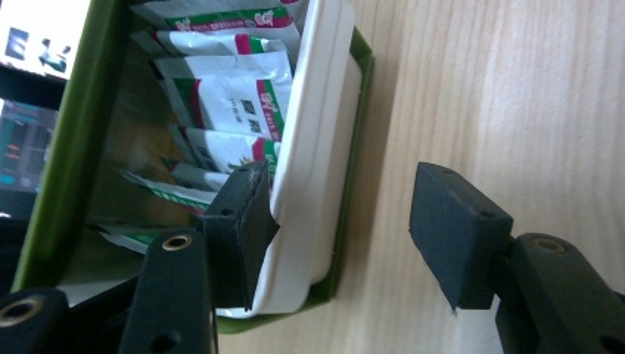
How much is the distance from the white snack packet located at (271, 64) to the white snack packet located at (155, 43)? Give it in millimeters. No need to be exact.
Close to 64 millimeters.
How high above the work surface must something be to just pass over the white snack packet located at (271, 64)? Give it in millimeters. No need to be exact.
It reaches 101 millimeters.
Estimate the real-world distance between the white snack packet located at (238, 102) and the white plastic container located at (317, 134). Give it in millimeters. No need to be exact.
roughly 41 millimeters
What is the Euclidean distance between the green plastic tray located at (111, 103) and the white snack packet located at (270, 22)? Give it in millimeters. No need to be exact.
About 76 millimeters, straight-line.
